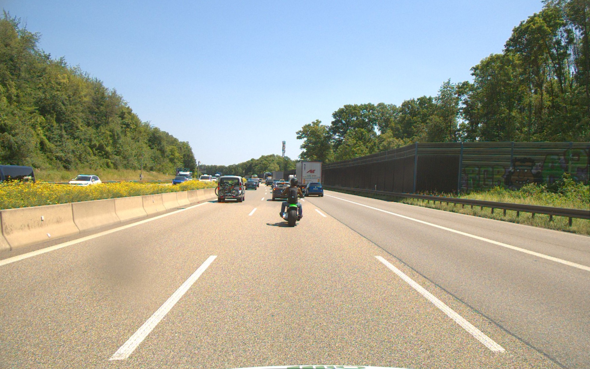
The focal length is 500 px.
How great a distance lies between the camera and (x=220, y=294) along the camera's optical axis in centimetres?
670

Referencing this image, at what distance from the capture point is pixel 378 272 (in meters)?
8.49

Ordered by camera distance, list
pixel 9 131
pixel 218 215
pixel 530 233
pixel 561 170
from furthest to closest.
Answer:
pixel 9 131
pixel 561 170
pixel 218 215
pixel 530 233

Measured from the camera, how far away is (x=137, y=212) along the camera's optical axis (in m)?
19.8

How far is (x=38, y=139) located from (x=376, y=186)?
167 feet

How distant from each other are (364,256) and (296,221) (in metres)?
6.64

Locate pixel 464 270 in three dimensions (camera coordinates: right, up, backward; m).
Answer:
(2.89, -1.49, -8.74)

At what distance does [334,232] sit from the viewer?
15161 millimetres

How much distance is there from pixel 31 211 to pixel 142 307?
23.7 feet

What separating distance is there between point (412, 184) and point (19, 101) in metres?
63.6

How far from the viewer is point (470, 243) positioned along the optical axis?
1276cm

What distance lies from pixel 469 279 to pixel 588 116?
205 feet

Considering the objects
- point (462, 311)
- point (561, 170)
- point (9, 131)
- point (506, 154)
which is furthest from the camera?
point (9, 131)

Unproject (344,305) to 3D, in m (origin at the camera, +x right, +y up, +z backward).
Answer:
(0.55, -1.47, -6.19)

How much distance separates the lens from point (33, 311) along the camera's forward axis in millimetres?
5710

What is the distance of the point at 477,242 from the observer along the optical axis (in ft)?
43.0

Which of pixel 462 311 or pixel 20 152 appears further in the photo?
pixel 20 152

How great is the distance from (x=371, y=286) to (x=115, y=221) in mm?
11930

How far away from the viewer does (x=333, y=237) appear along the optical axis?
1375 centimetres

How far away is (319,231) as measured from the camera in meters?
15.5

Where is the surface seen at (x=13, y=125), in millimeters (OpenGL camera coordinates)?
(-34866, 6435, -60404)

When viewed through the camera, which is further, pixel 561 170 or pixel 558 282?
pixel 561 170

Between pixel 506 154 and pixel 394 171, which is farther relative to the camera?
pixel 394 171
